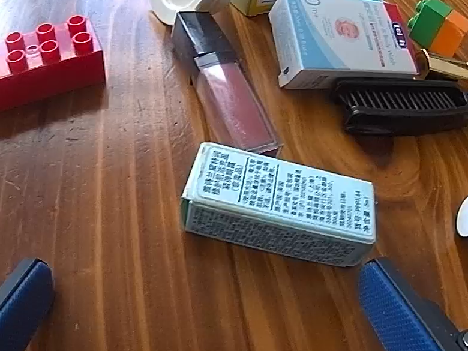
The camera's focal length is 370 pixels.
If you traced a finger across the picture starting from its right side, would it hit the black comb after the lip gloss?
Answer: No.
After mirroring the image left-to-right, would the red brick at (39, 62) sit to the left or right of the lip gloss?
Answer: Right.
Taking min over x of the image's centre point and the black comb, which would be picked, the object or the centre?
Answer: The centre.
